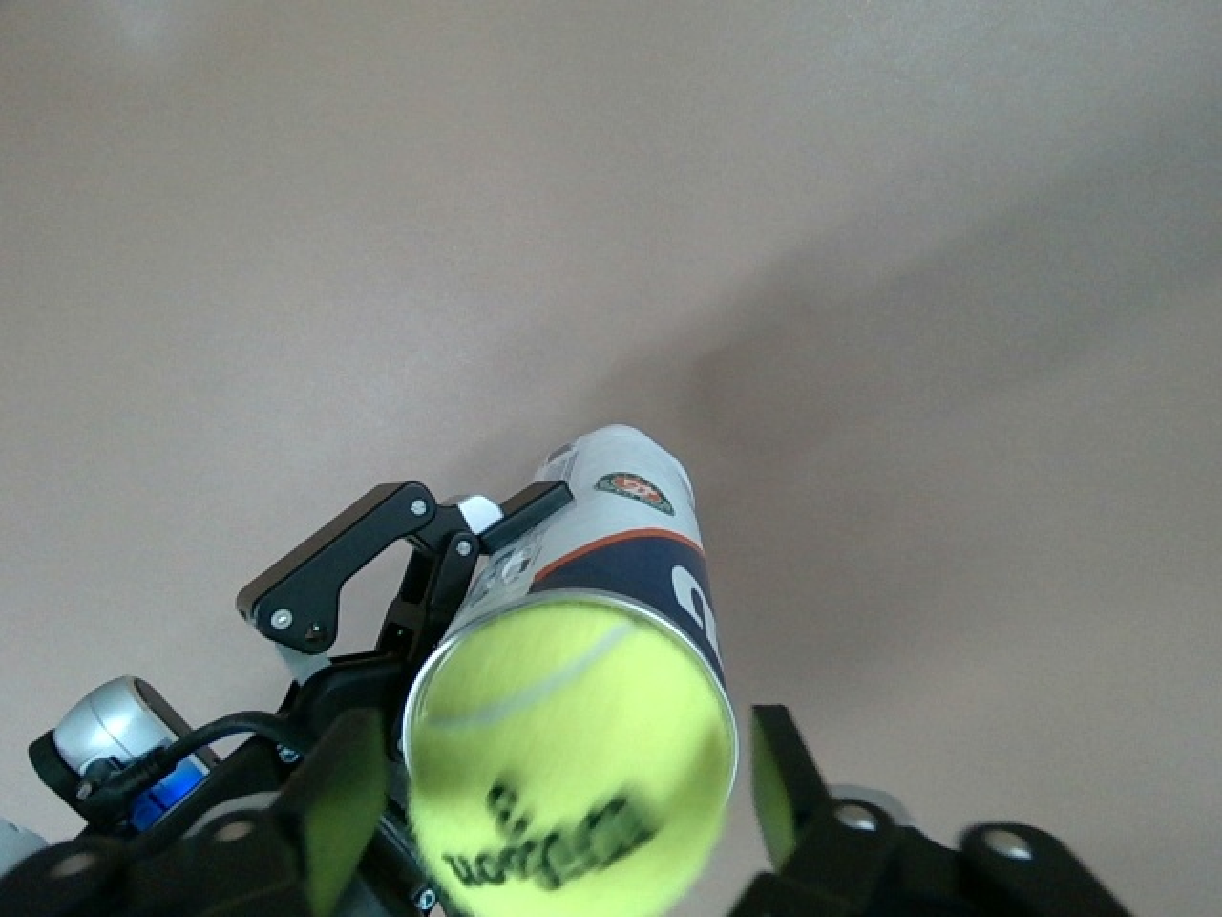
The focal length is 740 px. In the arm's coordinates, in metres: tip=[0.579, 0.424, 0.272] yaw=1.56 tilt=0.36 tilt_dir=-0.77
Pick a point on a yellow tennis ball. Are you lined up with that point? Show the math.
Yellow tennis ball: at (573, 767)
Spot straight below the gripper: (567, 730)
Offset right in the picture ≈ 0.007 m
Offset up in the picture ≈ 0.010 m (measured parallel to the ground, though from here the point appears below the landing spot)
Picture right, in the arm's axes = (cos(yaw), sin(yaw)) = (cos(1.56), sin(1.56)) = (0.011, 1.000)
Picture up, in the arm's axes = (-sin(yaw), cos(yaw)) = (-1.000, 0.011)
Move = offset right × picture right + offset up × picture up = 0.007 × (0.011, 1.000) + 0.010 × (-1.000, 0.011) = (-0.010, 0.007) m
Goal = tip + move = (0.579, 0.424) + (-0.010, 0.007) = (0.569, 0.431) m
Distance to move = √((-0.010)² + 0.007²) = 0.012 m
Lined up (within 0.02 m)? 0.012 < 0.02, so yes
